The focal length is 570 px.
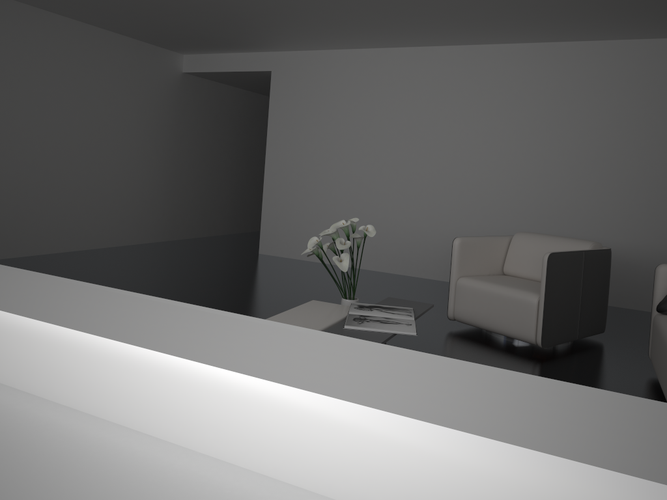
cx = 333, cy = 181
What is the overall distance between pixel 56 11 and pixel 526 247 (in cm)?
503

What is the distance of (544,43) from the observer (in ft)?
18.6

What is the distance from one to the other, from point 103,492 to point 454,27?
5.42m

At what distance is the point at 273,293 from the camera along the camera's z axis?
4.88 meters

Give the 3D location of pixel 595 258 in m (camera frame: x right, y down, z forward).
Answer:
(1.81, 0.54, 3.97)

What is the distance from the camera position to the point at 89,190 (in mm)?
6448

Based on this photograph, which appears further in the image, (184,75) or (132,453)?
(184,75)

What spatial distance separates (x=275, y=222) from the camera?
700 centimetres

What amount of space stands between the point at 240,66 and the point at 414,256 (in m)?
3.24

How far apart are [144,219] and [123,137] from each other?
1088 mm

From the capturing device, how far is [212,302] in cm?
443

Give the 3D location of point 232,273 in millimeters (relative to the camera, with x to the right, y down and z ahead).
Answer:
(-1006, 913, 5695)

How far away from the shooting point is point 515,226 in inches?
227

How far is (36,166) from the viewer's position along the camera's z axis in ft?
19.2

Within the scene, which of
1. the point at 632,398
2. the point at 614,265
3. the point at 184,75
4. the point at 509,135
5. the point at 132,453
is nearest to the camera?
the point at 132,453

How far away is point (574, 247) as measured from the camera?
4126mm

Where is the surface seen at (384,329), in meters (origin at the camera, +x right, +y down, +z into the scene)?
(0.25, 0.72, 2.77)

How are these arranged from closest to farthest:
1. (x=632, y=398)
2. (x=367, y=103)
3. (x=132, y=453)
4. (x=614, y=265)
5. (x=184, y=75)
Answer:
(x=132, y=453) < (x=632, y=398) < (x=614, y=265) < (x=367, y=103) < (x=184, y=75)

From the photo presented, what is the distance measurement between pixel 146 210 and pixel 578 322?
208 inches

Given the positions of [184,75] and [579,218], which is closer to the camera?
[579,218]

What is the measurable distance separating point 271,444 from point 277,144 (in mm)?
6705

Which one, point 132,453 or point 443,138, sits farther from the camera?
point 443,138

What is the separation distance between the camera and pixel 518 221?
576 cm
